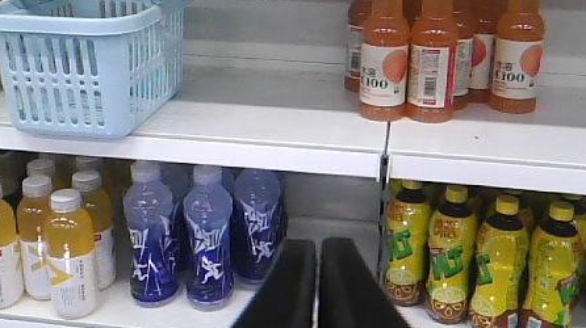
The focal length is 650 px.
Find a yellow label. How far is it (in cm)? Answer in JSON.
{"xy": [501, 248], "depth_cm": 85.9}
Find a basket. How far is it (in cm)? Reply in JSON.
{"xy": [87, 51], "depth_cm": 74.2}
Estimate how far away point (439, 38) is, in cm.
83.5
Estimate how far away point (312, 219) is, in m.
1.21
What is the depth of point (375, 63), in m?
0.85
